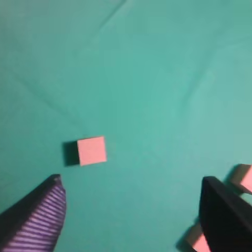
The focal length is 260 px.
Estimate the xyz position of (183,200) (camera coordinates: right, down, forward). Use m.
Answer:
(0.079, 0.103, 0.362)

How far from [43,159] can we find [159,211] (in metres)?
0.17

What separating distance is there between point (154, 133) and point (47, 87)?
15.7 cm

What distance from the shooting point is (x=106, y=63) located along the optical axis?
35.6 centimetres

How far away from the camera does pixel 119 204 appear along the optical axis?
350 millimetres

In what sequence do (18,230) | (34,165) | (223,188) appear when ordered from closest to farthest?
(18,230), (223,188), (34,165)

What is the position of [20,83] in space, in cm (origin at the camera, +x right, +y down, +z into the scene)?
(-13.7, -5.6, 33.9)

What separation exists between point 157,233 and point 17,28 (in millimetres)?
330

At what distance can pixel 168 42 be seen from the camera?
1.225ft

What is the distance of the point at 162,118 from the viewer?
36.5cm

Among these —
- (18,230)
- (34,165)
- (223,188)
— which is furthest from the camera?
(34,165)

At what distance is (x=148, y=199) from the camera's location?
35.6cm

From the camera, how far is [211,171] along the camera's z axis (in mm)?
370

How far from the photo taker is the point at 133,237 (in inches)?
13.78

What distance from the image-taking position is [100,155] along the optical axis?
0.32 metres

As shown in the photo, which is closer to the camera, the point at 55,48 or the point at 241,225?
the point at 241,225

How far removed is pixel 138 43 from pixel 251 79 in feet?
0.60

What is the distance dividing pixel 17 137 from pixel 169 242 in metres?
0.24

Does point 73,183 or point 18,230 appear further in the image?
point 73,183

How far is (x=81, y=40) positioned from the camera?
0.35 meters

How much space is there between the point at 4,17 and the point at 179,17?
244 mm

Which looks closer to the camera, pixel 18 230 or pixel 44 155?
pixel 18 230

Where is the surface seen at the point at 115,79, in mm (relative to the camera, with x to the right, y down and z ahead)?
(-14, -66, 358)
